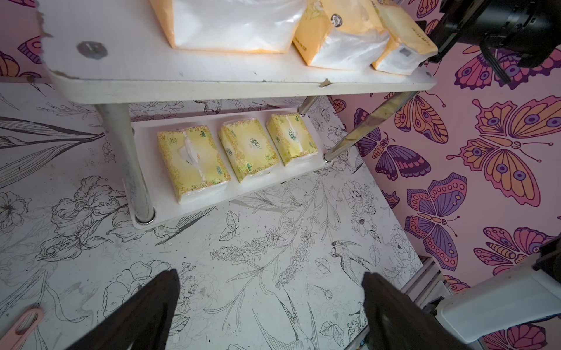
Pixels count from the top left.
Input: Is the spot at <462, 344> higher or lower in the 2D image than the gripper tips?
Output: Lower
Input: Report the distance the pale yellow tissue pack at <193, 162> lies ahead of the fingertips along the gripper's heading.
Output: 9.9 inches
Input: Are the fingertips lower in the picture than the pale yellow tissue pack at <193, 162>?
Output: Yes
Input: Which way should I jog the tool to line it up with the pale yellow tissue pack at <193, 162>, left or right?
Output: Left
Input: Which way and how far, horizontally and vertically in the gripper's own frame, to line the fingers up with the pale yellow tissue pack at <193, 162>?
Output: Left: 5.3 inches, down: 2.1 inches
